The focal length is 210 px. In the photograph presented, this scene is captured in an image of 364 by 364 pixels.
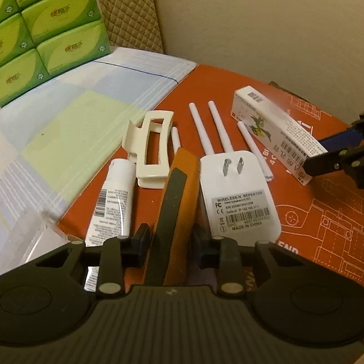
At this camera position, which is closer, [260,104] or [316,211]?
[316,211]

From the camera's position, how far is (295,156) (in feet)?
0.615

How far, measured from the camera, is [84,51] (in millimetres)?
305

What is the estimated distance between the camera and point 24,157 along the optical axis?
0.740 ft

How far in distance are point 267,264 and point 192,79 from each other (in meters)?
0.290

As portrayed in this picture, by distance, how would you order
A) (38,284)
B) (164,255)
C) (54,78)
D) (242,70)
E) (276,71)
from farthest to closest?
(242,70) → (276,71) → (54,78) → (164,255) → (38,284)

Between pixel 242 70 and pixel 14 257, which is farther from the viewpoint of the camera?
pixel 242 70

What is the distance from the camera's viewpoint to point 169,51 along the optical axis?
809 mm

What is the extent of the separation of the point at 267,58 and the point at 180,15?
15.10 inches

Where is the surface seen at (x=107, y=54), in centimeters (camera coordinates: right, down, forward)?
(-14.6, -25.5, 34.0)

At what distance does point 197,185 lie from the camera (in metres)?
0.163

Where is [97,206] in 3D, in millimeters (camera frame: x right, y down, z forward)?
(-76, 23, 176)

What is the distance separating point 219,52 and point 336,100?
0.518 metres

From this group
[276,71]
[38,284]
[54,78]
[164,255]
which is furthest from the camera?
[276,71]

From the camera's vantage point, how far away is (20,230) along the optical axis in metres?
0.175

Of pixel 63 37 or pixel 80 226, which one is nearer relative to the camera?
pixel 80 226

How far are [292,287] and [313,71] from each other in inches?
32.48

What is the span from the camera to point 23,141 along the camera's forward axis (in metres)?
0.240

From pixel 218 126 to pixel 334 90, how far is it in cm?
71.9

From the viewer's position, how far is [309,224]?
7.08 inches

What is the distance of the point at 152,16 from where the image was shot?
0.605 m

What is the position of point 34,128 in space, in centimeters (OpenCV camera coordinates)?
(-22.1, -8.0, 25.1)
